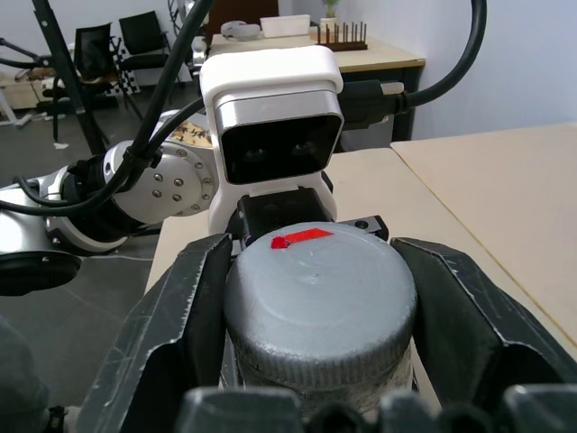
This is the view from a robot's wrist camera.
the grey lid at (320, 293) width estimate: 43 mm
